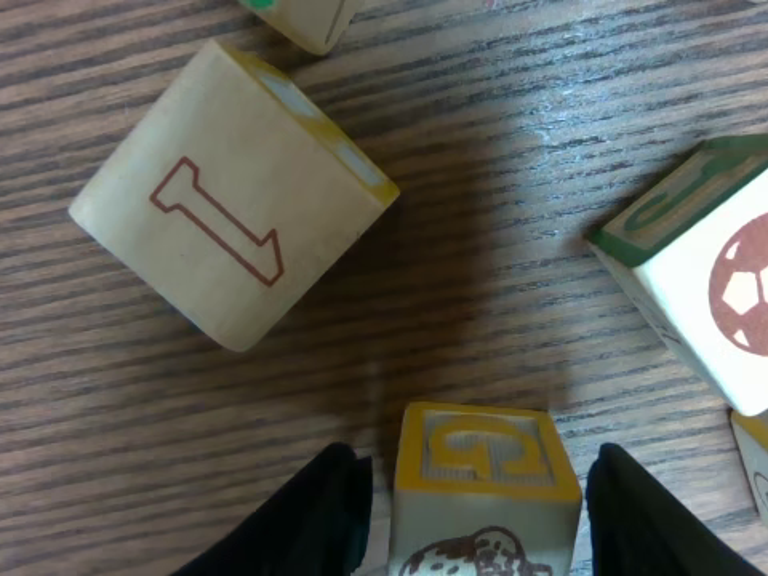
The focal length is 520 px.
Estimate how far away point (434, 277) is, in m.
0.103
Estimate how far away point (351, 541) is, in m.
0.094
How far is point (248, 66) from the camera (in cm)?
6.9
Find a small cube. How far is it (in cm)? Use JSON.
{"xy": [746, 255], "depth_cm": 7.1}
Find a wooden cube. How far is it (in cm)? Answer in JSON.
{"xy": [234, 194], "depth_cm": 6.8}
